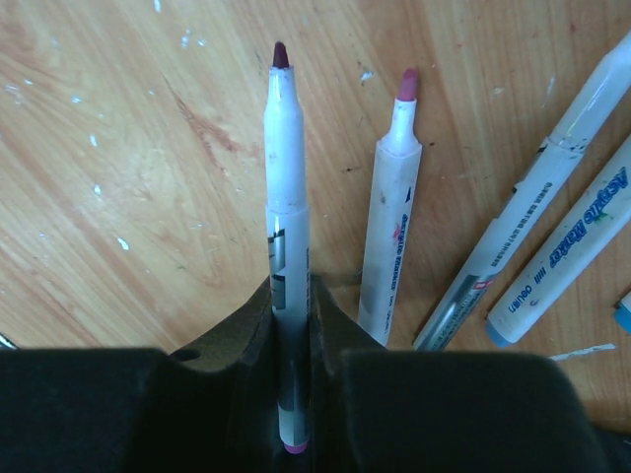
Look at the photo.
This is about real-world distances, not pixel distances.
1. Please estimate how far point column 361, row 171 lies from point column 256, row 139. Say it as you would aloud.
three centimetres
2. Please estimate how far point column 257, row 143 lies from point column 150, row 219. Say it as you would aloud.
six centimetres
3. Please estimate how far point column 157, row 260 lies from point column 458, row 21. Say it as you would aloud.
fourteen centimetres
